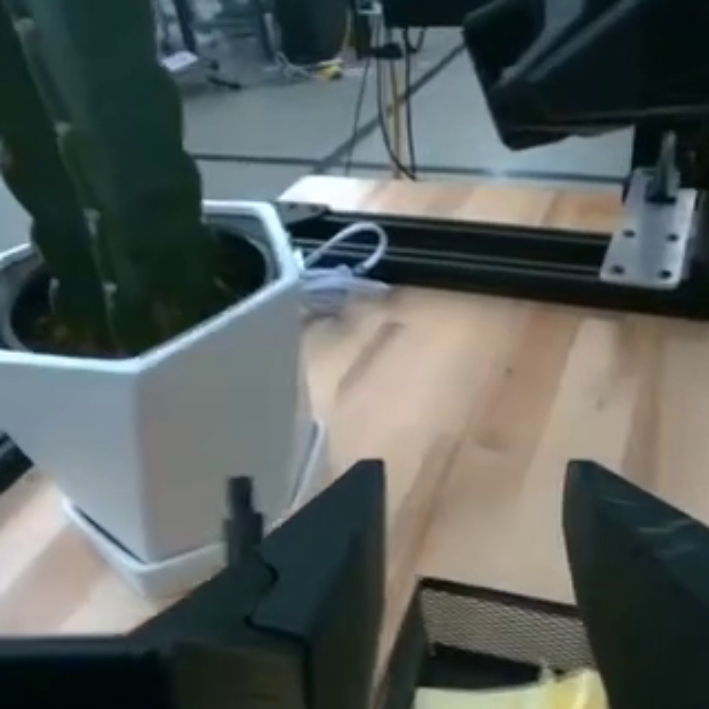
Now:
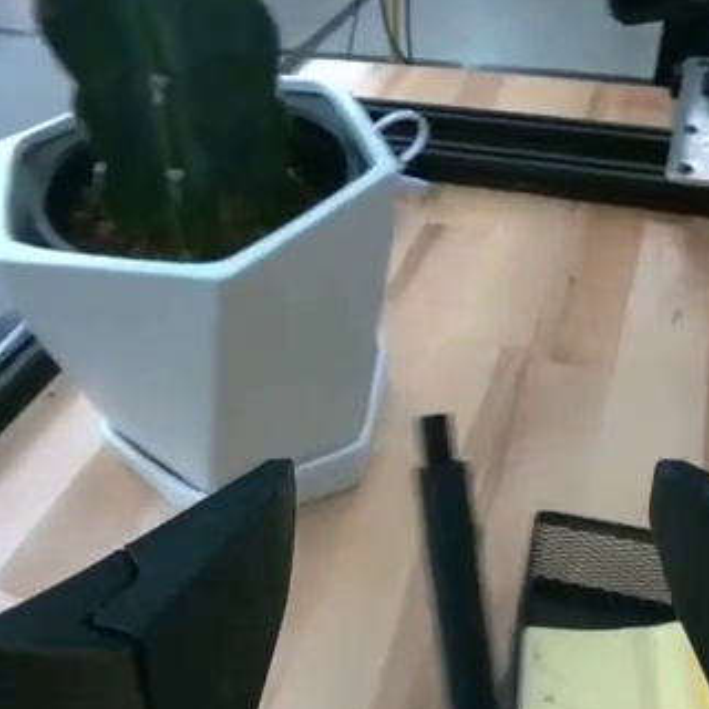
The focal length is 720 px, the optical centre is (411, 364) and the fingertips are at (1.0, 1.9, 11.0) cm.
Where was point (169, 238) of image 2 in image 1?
[108, 339]
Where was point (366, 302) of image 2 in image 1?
[281, 392]
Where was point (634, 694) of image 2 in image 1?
out of view
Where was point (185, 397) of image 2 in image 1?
[119, 476]
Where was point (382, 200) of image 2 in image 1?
[286, 305]
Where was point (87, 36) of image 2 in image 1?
[38, 182]
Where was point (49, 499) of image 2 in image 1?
[18, 567]
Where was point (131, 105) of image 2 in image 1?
[78, 233]
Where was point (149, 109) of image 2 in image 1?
[88, 237]
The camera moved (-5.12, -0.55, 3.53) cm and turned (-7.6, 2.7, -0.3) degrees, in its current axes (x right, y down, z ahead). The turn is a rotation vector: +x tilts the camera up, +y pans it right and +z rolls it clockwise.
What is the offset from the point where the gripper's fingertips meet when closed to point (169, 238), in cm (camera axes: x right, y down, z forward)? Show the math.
Match in image 1: (108, 339)
Lens distortion: small
Without the rotation = (108, 339) rotated by (7.6, -2.7, 0.3) degrees = (63, 239)
Disparity in x = 63 - 169 = -106 px
Pixels from centre = 63 - 411 = -348 px
Depth = (focal length * move right - pixels from centre * move ahead) / disparity = (720 * (-5.12) - (-348) * 3.53) / (-106) = (-3686.4 - (-1228.44)) / (-106) = -2457.96 / (-106) = 23.2 cm
Right of the camera = (x - centre x) * depth / focal length = (169 - 411) * 23.2 / 720 = -7.8 cm
Down from the camera = (y - centre y) * depth / focal length = (238 - 364) * 23.2 / 720 = -4.1 cm
From the fingertips = (right, down, depth) - fingertips = (-7.8, -4.1, 23.2) - (1.0, 1.9, 11.0) = (-8.8, -6.0, 12.2) cm
If I closed now, would that point be between the fingertips? no
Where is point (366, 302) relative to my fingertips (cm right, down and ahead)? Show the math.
Match in image 1: (281, 392)
Lens distortion: small
Without the rotation = (281, 392) rotated by (7.6, -2.7, 0.3) degrees = (245, 295)
Disparity in x = 245 - 366 = -121 px
Pixels from centre = 245 - 411 = -166 px
Depth = (focal length * move right - pixels from centre * move ahead) / disparity = (720 * (-5.12) - (-166) * 3.53) / (-121) = (-3686.4 - (-585.98)) / (-121) = -3100.42 / (-121) = 25.6 cm
Right of the camera = (x - centre x) * depth / focal length = (366 - 411) * 25.6 / 720 = -1.6 cm
Down from the camera = (y - centre y) * depth / focal length = (302 - 364) * 25.6 / 720 = -2.2 cm
From the fingertips = (right, down, depth) - fingertips = (-1.6, -2.2, 25.6) - (1.0, 1.9, 11.0) = (-2.6, -4.1, 14.6) cm
If I closed now, would that point be between the fingertips? no
